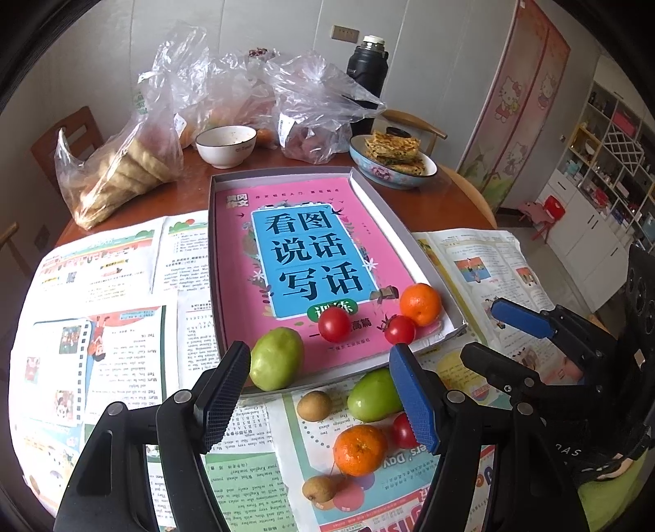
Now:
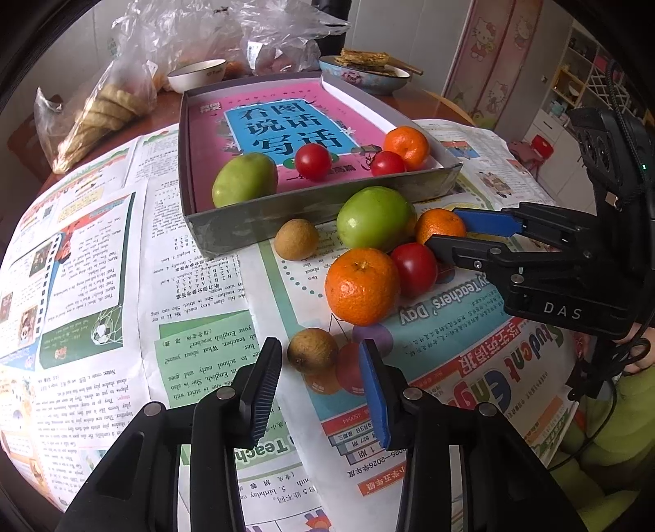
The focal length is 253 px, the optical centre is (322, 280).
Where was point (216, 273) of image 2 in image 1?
[249, 420]
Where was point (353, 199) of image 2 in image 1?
[363, 384]
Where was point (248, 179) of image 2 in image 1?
[281, 370]
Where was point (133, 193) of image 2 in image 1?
[164, 307]
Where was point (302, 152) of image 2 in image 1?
[326, 316]
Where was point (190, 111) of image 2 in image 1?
[217, 202]
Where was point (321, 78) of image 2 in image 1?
[350, 174]
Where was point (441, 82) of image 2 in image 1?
[463, 144]
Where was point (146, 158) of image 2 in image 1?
[173, 258]
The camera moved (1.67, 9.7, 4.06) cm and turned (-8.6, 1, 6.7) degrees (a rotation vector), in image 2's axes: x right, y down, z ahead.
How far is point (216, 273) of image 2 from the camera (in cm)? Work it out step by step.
Same point in image 1: (249, 420)
Lens distortion: too large to triangulate
Depth by eye ≈ 14.9 cm
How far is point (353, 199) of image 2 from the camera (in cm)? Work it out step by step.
Same point in image 1: (363, 384)
Lens distortion: too large to triangulate
Depth by eye ≈ 14.5 cm
